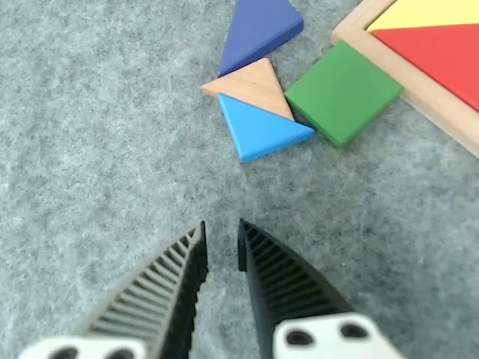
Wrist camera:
Any idea how far the blue triangle near (262, 132) is from the green square near (343, 91)? Use cm.
Answer:
3.8cm
Would the green square near (343, 91) make it through a 5cm-wide passage? Yes or no?
Answer:
yes
